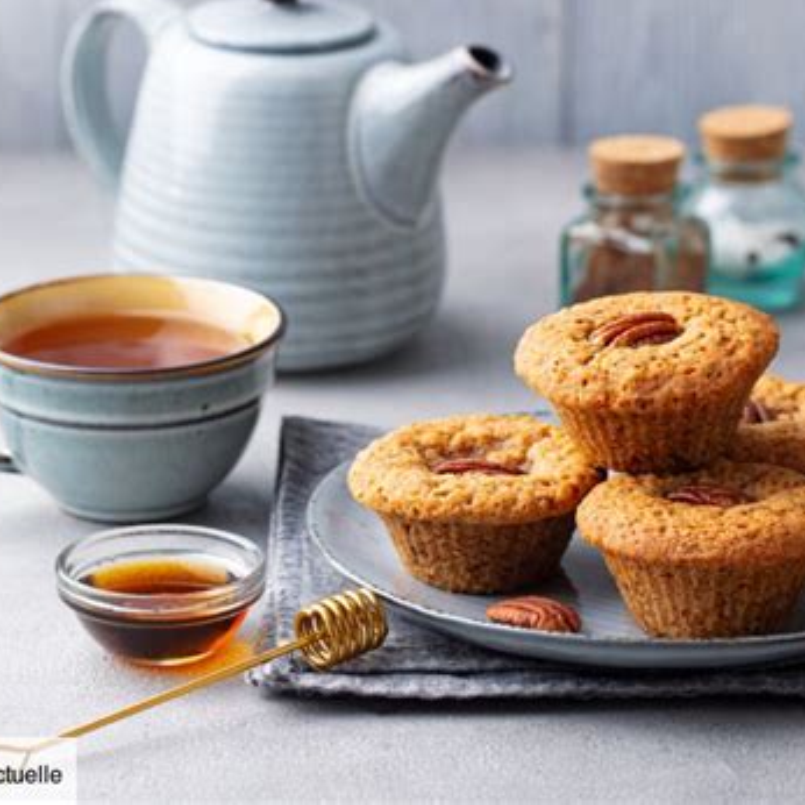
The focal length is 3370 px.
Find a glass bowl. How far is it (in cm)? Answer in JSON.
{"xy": [161, 589], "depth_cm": 103.6}
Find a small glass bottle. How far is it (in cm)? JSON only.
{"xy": [754, 208], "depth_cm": 134.1}
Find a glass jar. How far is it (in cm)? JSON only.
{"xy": [633, 224], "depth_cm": 129.3}
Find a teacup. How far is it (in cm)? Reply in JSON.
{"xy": [117, 405], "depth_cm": 108.8}
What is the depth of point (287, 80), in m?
1.24
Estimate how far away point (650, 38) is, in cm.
162.8
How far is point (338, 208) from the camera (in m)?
1.25
